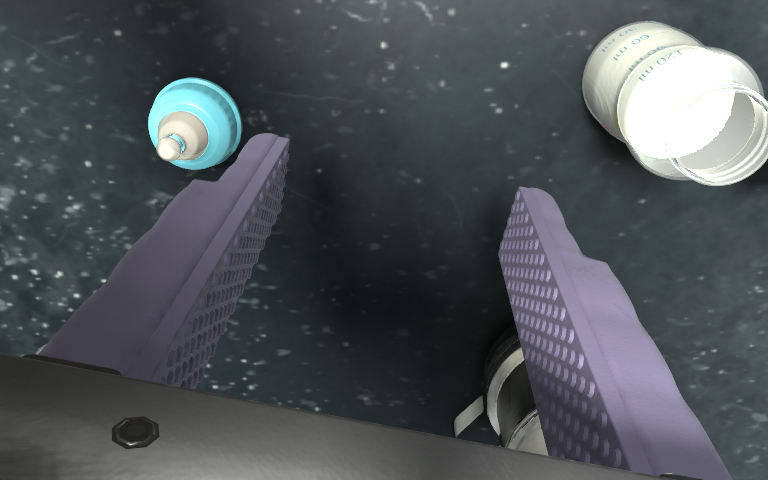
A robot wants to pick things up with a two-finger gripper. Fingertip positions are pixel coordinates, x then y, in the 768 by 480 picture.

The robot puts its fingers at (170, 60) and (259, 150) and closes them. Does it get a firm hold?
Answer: No

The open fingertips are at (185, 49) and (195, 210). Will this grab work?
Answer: Yes

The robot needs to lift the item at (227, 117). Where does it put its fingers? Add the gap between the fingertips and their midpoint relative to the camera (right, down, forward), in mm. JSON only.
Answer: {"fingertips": [[146, 84], [233, 173]], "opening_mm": 56, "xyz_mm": [-90, -52, 318]}

